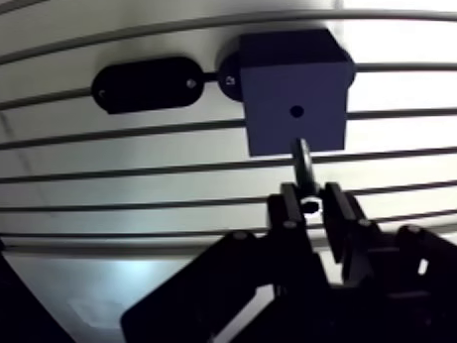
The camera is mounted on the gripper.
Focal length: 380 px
A gripper closing on the black holder at (x=147, y=83) needs an opening of about 44 millimeters.
The dark block at (x=295, y=89) sits 256 millimeters from the camera.
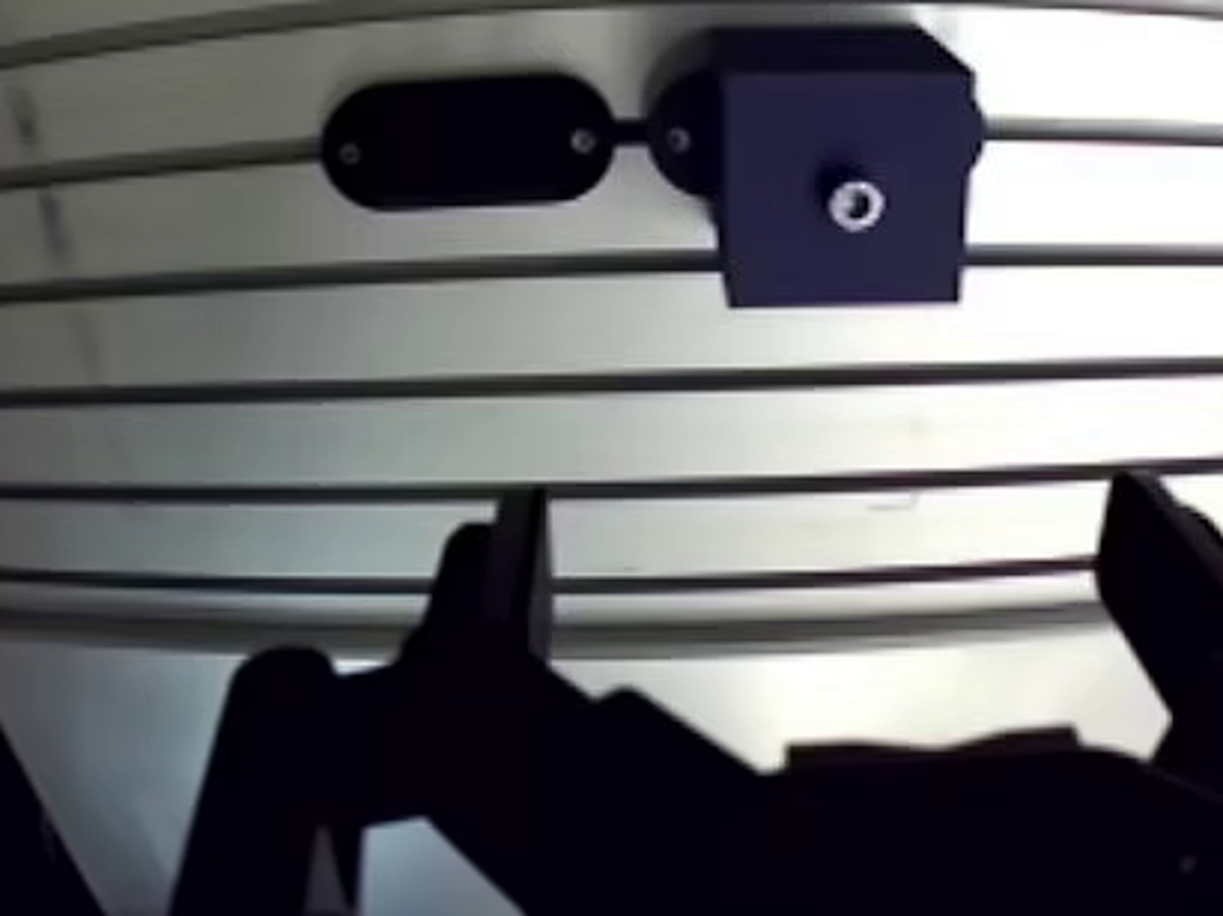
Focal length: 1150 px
A gripper closing on the low black oval fixture at (x=463, y=141) needs an opening of about 46 millimeters.
The low black oval fixture at (x=463, y=141) sits 385 millimeters from the camera.
